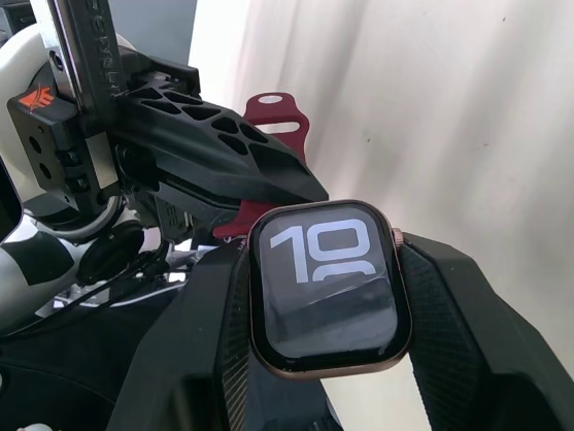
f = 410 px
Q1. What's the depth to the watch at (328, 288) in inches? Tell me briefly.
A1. 3.5 inches.

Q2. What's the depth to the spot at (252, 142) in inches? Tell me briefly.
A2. 4.2 inches.

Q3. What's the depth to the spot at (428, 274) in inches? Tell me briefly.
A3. 3.1 inches.

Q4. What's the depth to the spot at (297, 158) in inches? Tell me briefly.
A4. 4.4 inches.

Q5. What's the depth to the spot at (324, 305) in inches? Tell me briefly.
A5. 3.4 inches.

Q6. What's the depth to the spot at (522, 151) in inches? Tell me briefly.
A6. 4.9 inches.

